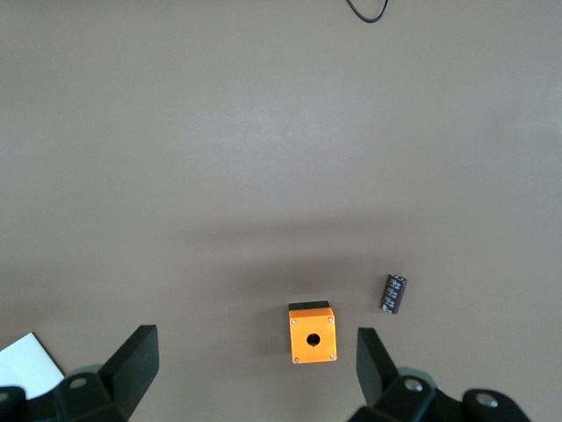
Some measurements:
Which is further off, the small black block at <393, 294> or the point at <59, 396>? The small black block at <393, 294>.
If I drew a straight line from the small black block at <393, 294> to the point at <311, 224>, how long would it be? (Unit: millimetres) About 183 millimeters.
Distance between the point at <374, 218> and the point at <59, 396> please
(Unit: millimetres) About 535 millimeters.
Report the depth value at the point at <127, 122>. (Unit: millimetres) About 558 millimeters.
What is the depth value of the point at <410, 44>? (Unit: millimetres) About 552 millimeters.
Based on this photo, what's the distance between the point at <311, 250> and the point at <531, 65>? (Unit: millimetres) About 478 millimeters.
What's the z-distance of the point at <311, 224> from the camera? (Unit: millimetres) About 585 millimeters.
What is the depth value of the point at <311, 250>? (Unit: millimetres) About 590 millimeters.
